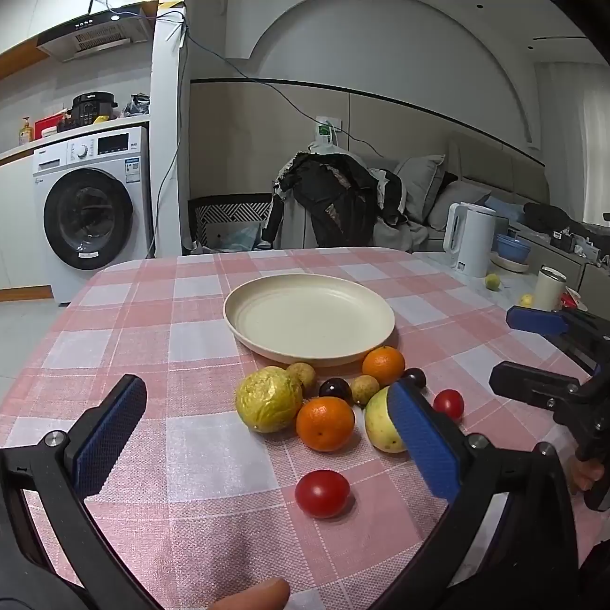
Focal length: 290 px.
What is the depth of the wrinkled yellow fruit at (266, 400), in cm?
19.3
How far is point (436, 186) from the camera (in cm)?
130.4
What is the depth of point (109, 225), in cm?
125.5
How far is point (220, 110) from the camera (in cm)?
146.1
